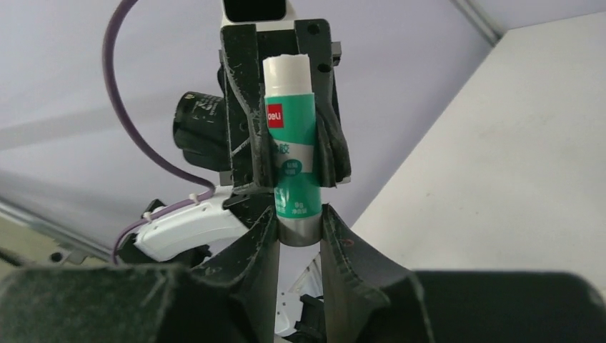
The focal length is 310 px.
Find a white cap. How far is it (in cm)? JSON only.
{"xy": [286, 73], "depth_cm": 11.2}
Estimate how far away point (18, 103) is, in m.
0.652
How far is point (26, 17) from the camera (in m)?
0.607
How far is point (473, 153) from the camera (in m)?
0.619
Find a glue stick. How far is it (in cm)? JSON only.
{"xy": [289, 93], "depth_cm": 11.3}
